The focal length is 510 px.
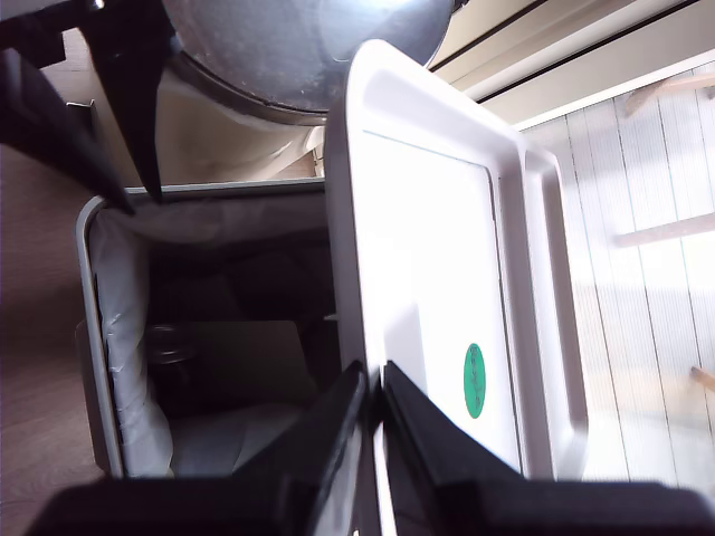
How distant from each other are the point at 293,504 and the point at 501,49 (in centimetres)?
62.4

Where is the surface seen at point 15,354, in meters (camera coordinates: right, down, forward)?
(-0.563, 0.140, 0.823)

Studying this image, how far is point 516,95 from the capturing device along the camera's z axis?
0.641m

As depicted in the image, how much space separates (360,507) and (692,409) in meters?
0.645

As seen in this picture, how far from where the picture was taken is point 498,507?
0.054 meters

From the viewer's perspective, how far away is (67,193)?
872 mm

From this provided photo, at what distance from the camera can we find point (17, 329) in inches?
32.50

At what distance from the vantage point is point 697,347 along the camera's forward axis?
0.591 m

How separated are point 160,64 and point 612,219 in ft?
1.914

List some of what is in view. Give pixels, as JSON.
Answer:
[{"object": "green sticker", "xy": [475, 381]}]

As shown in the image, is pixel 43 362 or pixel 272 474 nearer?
pixel 272 474

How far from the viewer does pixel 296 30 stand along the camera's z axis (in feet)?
1.228

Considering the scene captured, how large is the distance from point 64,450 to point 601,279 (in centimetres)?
88.1

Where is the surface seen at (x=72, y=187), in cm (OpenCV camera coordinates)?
(-50.1, -13.9, 87.6)

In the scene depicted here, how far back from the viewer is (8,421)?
2.670 feet

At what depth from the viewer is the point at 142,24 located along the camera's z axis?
7.33 inches

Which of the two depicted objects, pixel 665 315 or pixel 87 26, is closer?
pixel 87 26
